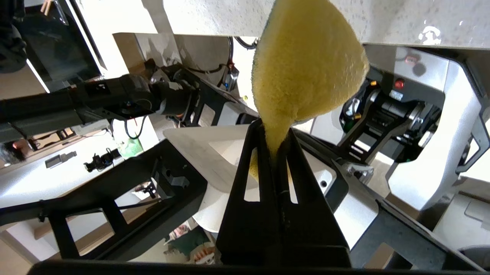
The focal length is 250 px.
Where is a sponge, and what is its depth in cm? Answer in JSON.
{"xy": [306, 60], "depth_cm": 10.5}
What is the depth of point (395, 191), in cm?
100.3
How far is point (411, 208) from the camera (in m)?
0.972
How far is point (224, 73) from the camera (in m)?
1.933
